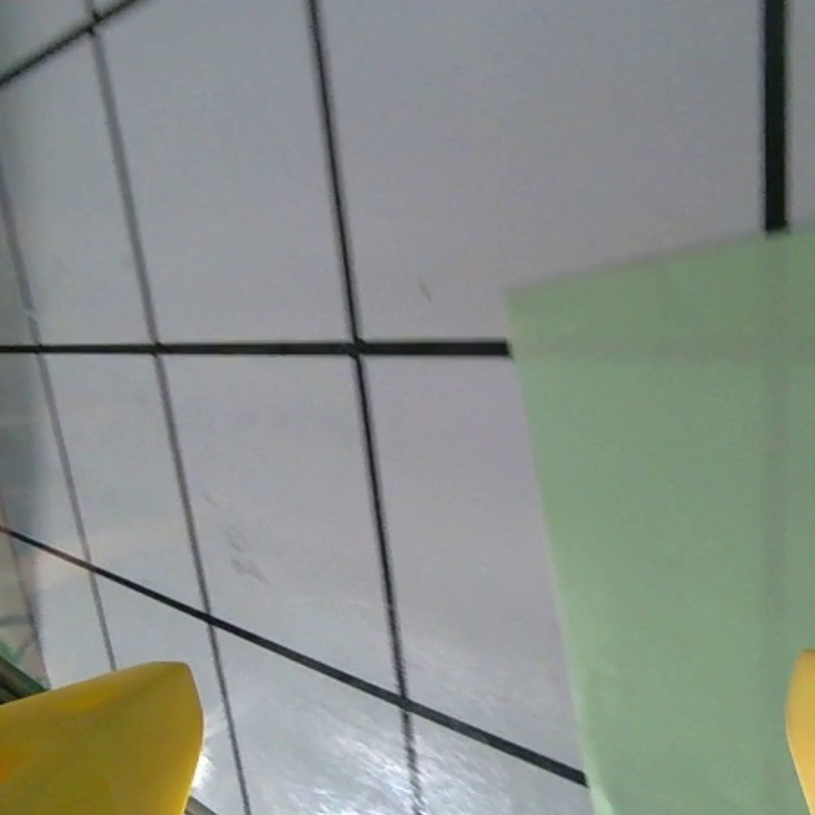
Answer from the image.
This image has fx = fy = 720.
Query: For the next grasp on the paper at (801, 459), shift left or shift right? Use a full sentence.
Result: With the gripper as reference, the paper at (801, 459) sits to the right.
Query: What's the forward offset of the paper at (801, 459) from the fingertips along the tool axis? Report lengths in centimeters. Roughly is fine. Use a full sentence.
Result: In the gripper's forward direction, the gap from the tips to the paper at (801, 459) measures 3 cm.
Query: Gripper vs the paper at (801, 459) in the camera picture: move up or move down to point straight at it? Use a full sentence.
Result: Judging by the wrist camera, the tool tip reaches alignment with the paper at (801, 459) by moving up.
